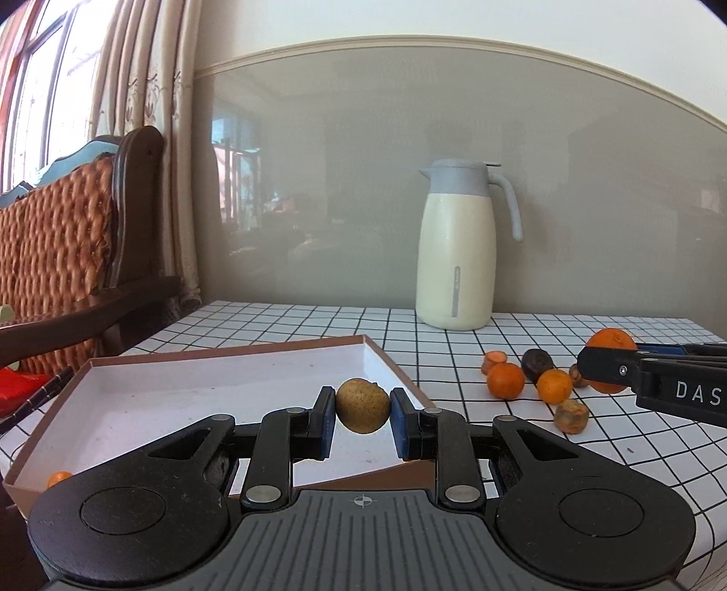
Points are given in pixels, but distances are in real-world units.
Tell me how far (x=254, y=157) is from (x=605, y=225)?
0.749 meters

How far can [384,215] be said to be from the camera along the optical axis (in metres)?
0.628

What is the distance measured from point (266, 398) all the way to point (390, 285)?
39.2cm

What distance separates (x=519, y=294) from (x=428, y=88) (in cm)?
44.6

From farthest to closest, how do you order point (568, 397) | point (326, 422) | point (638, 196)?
point (638, 196), point (568, 397), point (326, 422)

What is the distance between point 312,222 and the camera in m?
0.650

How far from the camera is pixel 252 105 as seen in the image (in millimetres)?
593

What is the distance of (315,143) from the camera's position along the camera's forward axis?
0.605m

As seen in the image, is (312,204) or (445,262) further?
(312,204)

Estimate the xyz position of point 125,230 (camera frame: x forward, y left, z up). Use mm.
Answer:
(522, 457, 162)

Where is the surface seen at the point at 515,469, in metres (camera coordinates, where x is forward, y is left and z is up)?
(0.069, -0.036, -0.037)

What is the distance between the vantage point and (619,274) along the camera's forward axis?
1.912ft

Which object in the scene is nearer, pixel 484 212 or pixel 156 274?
pixel 484 212

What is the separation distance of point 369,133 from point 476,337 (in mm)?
423

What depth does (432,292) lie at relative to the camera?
1.722ft

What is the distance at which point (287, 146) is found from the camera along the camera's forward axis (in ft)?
2.010

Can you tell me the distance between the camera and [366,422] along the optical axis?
137 millimetres

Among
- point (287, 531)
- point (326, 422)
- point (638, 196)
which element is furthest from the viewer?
point (638, 196)

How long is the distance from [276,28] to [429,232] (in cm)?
59.7

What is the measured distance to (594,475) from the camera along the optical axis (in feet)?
0.188

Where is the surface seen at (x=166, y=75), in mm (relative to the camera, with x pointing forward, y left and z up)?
(526, 445, 539)

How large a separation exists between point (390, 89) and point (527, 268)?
44.4 cm

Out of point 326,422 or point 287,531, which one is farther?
point 326,422
